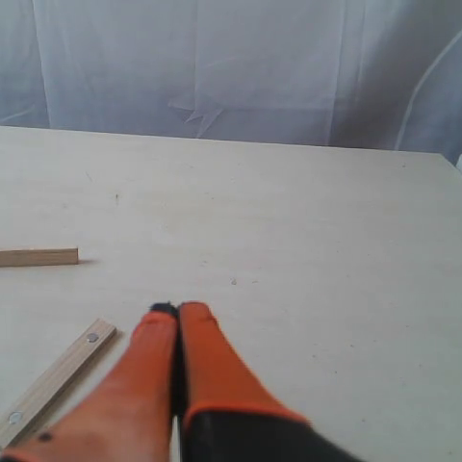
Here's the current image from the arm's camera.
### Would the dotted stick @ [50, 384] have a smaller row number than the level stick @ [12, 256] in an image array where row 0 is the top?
no

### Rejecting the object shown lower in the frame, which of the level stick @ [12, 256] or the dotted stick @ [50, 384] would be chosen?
the level stick

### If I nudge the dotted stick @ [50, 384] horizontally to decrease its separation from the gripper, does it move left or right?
right

